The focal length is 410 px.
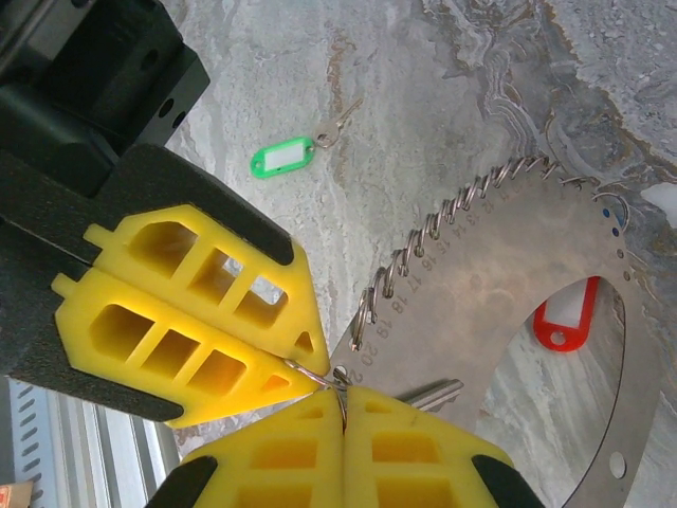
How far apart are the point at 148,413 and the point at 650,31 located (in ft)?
0.899

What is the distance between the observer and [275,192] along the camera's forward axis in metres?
0.273

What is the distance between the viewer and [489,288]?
5.76 inches

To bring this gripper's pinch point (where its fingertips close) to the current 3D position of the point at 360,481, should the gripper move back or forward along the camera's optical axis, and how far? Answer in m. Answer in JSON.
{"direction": "back", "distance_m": 0.036}

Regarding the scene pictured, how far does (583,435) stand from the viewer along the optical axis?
17.2 cm

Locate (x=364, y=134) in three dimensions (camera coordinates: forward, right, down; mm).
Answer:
(259, 15, -75)

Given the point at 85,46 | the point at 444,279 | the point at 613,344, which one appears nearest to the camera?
the point at 85,46

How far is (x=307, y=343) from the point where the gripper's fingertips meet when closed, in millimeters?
19

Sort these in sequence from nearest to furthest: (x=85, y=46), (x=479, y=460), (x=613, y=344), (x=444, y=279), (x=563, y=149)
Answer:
(x=479, y=460)
(x=85, y=46)
(x=444, y=279)
(x=613, y=344)
(x=563, y=149)

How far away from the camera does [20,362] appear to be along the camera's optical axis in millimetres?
75

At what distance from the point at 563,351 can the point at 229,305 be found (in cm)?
15.9

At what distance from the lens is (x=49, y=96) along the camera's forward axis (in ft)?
0.281

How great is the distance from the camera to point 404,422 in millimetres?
74

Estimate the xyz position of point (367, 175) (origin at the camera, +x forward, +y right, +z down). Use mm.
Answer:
(249, 17, -48)

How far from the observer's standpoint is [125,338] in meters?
0.087

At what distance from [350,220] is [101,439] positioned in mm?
222

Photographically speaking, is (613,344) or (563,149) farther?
(563,149)

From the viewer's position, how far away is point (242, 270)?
0.088 meters

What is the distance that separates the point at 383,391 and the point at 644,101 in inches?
7.63

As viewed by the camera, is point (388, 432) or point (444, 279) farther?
point (444, 279)

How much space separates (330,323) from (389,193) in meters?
0.082

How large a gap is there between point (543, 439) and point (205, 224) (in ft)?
0.562

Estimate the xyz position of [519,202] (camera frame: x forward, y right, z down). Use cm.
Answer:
(16.1, 7.0, -2.0)

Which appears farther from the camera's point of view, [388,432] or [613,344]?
[613,344]

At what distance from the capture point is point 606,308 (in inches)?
7.13

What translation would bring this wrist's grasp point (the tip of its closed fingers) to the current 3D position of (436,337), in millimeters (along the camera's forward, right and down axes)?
(40, 30, -9)

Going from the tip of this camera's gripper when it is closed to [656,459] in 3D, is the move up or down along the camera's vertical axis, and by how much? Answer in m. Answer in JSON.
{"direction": "down", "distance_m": 0.045}
